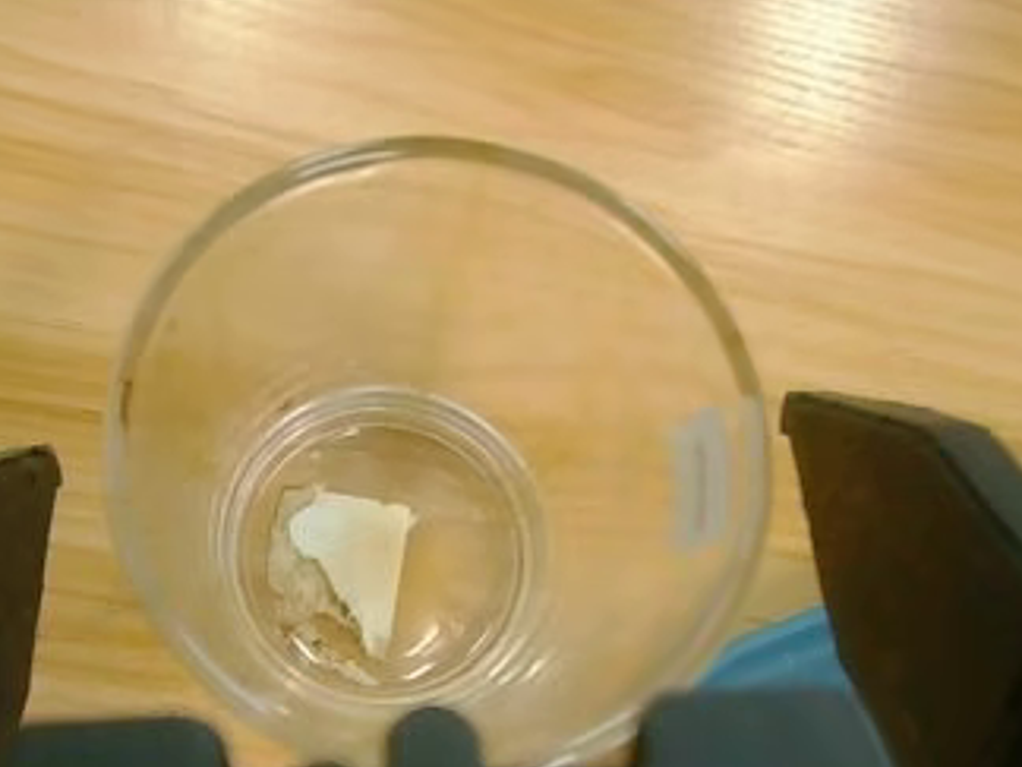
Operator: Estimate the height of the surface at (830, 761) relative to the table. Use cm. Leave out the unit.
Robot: 12.3
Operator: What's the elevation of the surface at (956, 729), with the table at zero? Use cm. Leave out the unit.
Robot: 9.9
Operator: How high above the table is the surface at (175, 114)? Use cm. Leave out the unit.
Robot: 0.0
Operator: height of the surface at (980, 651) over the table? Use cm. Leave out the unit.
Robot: 10.2
